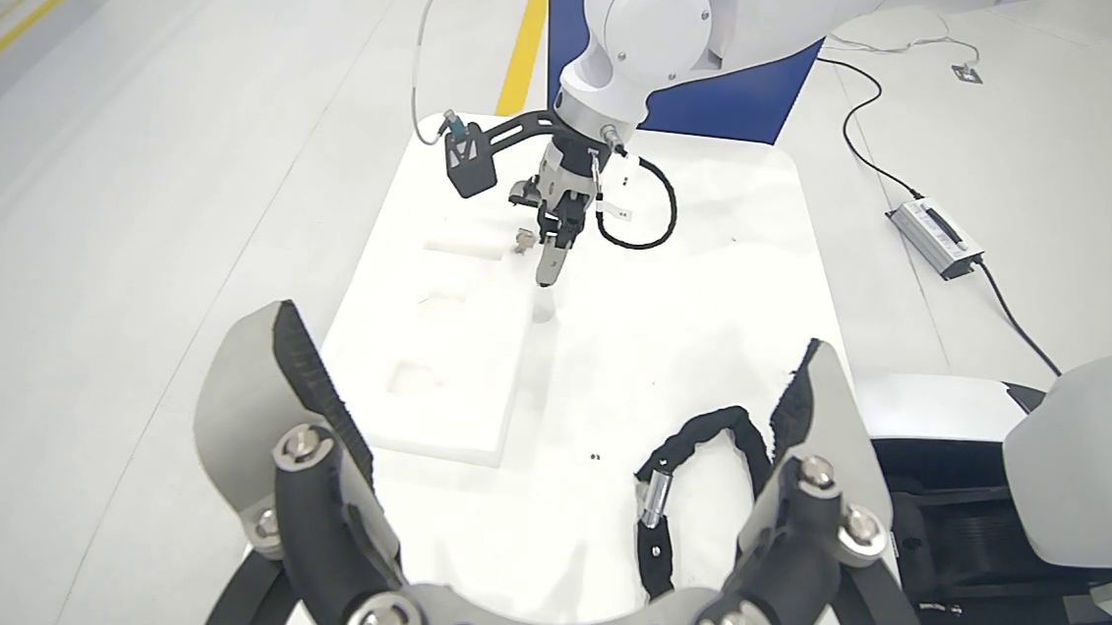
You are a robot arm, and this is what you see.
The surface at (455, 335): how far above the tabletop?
Its height is 3.2cm.
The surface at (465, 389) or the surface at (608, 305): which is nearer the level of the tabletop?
It's the surface at (608, 305).
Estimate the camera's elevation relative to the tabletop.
It's 46.4cm up.
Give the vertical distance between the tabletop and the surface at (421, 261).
Its height is 3.1cm.
